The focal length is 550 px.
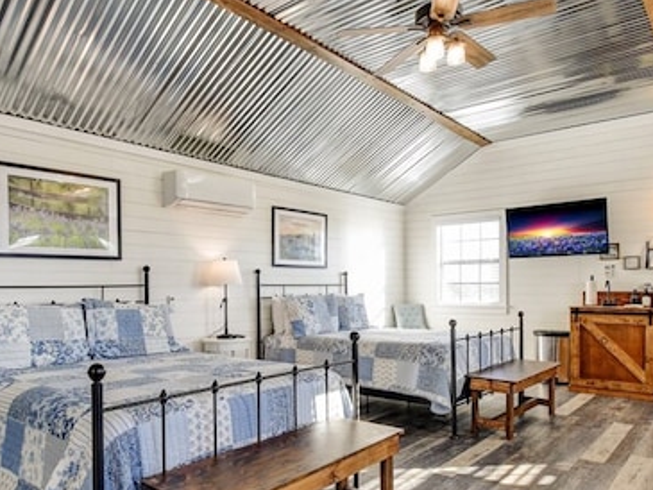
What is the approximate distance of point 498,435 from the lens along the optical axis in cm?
467

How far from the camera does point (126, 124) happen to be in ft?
15.4

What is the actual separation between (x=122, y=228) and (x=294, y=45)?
7.15ft

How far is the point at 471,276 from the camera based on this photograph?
7846 mm

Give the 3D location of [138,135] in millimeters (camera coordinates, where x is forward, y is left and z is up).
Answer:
(4885, 1703, 989)

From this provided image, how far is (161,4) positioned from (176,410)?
270 centimetres

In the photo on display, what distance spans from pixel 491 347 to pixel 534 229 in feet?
7.68

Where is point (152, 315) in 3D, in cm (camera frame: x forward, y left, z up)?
(441, 143, -58)

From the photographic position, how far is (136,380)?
319cm

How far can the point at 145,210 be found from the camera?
5046 millimetres

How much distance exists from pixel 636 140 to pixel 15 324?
22.1 ft

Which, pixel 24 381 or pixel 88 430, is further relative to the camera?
pixel 24 381

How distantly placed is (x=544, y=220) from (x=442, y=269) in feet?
5.22

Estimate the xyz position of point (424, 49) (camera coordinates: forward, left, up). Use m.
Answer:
(3.67, -0.64, 1.28)

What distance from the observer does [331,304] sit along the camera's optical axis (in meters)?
6.35

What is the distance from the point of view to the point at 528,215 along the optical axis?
7262 millimetres

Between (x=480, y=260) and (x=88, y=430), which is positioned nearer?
(x=88, y=430)

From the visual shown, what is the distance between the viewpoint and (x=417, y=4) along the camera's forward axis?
3.96 metres

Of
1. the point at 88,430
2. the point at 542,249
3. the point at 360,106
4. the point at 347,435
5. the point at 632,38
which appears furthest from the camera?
the point at 542,249

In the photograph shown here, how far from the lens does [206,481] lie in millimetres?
2299

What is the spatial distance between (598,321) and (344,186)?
134 inches

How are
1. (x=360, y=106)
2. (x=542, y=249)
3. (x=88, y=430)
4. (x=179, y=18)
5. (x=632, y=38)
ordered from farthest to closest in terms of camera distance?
1. (x=542, y=249)
2. (x=360, y=106)
3. (x=632, y=38)
4. (x=179, y=18)
5. (x=88, y=430)
